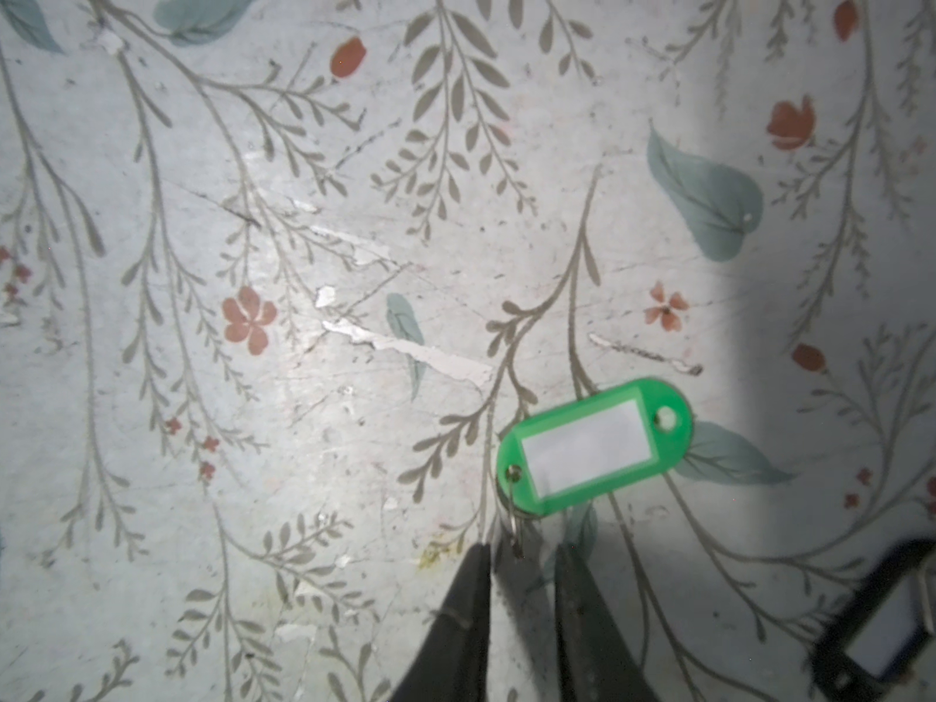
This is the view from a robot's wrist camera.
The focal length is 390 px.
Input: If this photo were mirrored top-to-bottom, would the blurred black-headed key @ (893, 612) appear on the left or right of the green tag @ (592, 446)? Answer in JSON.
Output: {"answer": "right"}
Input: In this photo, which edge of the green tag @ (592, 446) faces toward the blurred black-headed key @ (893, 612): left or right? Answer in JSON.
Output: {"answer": "right"}
